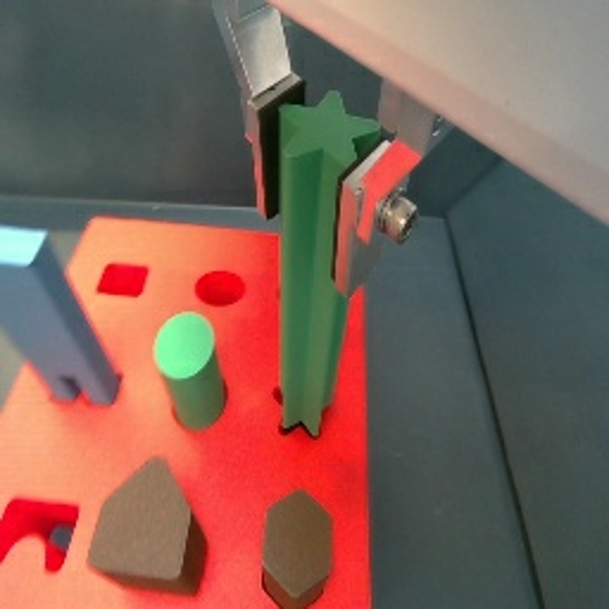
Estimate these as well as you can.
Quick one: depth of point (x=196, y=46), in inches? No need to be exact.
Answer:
roughly 13 inches
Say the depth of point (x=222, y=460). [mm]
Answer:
roughly 223 millimeters
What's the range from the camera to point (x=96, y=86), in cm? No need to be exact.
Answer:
roughly 34 centimeters
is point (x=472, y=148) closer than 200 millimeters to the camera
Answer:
no
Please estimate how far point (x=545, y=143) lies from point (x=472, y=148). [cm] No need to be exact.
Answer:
roughly 34 centimeters
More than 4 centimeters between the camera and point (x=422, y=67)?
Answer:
yes
